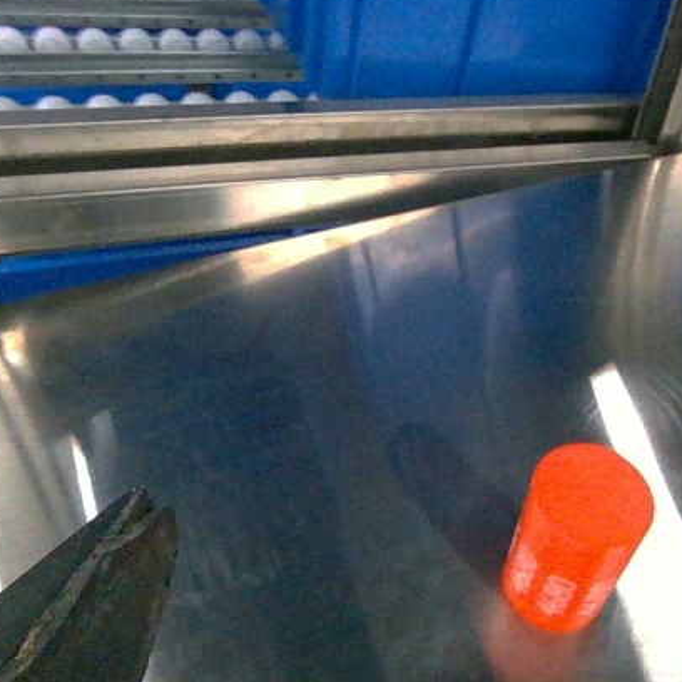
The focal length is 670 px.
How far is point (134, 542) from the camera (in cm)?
8.6
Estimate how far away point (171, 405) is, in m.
0.398
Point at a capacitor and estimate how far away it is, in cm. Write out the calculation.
Location: (575, 534)
Edges: (521, 507), (623, 567)
Span in the image = √((623 - 521)² + (567 - 507)²) = 118 px
Real span ≈ 4.4 cm
Distance = focal length × real span / span in the image = 670 × 4.4 / 118 = 25.0 cm
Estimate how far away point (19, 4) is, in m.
0.694
